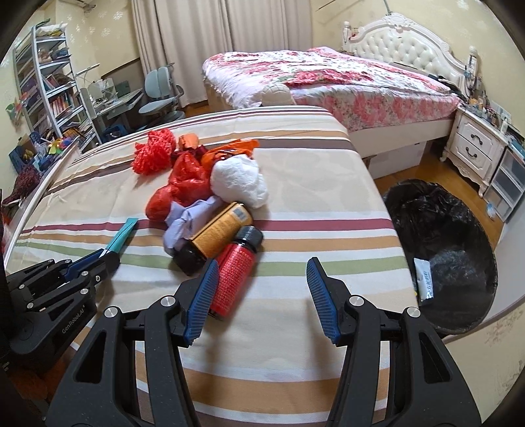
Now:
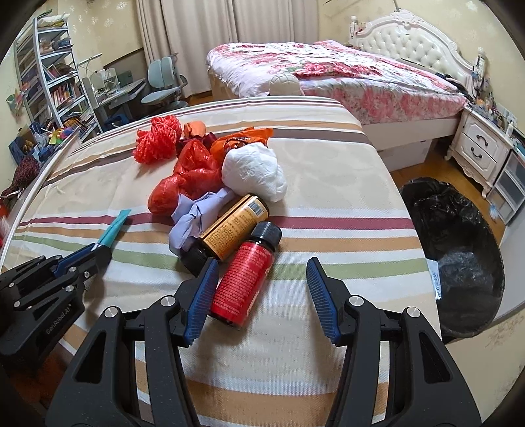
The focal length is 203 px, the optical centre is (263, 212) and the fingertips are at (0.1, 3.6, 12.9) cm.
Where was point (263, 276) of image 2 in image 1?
[245, 273]
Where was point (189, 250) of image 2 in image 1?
[181, 250]
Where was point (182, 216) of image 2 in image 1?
[175, 220]
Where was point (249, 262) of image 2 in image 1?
[233, 261]
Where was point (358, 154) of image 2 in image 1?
[340, 161]
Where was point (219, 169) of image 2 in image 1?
[208, 179]
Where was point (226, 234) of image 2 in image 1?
[213, 237]
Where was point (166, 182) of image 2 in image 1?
[161, 191]
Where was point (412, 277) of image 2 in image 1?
[390, 274]
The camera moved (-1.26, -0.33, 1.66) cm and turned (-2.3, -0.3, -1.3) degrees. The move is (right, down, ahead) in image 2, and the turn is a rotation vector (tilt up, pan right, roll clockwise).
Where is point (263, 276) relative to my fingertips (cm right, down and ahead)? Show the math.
Match in image 1: (245, 273)
Lens distortion: small
Corrected for the turn = (245, 273) rotated by (2.3, 0.3, 1.3) degrees = (245, 264)
Shift in x = 245 - 263 = -18 px
Pixels from centre = 245 - 263 = -18 px
Depth = (focal length · move right - pixels from centre · move ahead) / shift = (203 · (-1.26) - (-18) · 1.66) / (-18) = (-255.78 - (-29.88)) / (-18) = -225.9 / (-18) = 12.6 cm
Right of the camera = (x - centre x) · depth / focal length = (263 - 263) · 12.6 / 203 = 0.0 cm
Down from the camera = (y - centre y) · depth / focal length = (276 - 212) · 12.6 / 203 = 4.0 cm
From the fingertips = (right, down, depth) - fingertips = (0.0, 4.0, 12.6) - (0.1, 3.6, 12.9) = (-0.1, 0.4, -0.3) cm
If I closed now, would that point be between the fingertips? yes
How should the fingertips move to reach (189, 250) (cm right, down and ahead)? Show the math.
Match in image 1: (181, 250)
Lens distortion: small
Corrected for the turn = (181, 250) rotated by (2.3, 0.3, 1.3) degrees = (182, 240)
Shift in y = 240 - 250 = -10 px
Pixels from centre = 240 - 212 = 28 px
Depth = (focal length · move down - pixels from centre · move ahead) / shift = (203 · (-0.33) - 28 · 1.66) / (-10) = (-66.99 - 46.48) / (-10) = -113.47 / (-10) = 11.3 cm
Right of the camera ≈ -4.4 cm
Down from the camera ≈ 2.3 cm
From the fingertips = (right, down, depth) - fingertips = (-4.4, 2.3, 11.3) - (0.1, 3.6, 12.9) = (-4.5, -1.3, -1.6) cm
If I closed now, would that point be between the fingertips? maybe
